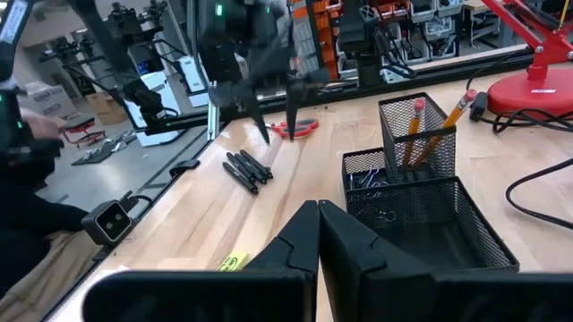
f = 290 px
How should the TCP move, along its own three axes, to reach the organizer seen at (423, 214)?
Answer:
right 5.0 inches; down 3.8 inches; forward 6.3 inches
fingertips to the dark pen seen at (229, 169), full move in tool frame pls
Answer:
left 4.4 inches; down 5.2 inches; forward 14.5 inches
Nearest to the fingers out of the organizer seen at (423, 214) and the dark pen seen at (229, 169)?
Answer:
the organizer
